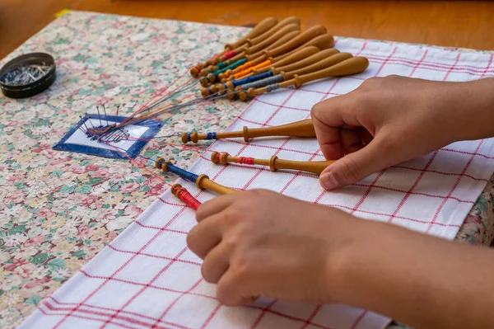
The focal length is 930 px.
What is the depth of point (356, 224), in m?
0.502
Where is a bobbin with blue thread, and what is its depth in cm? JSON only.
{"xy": [194, 177], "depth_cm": 61.4}
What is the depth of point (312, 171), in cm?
60.9
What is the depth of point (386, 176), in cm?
59.7
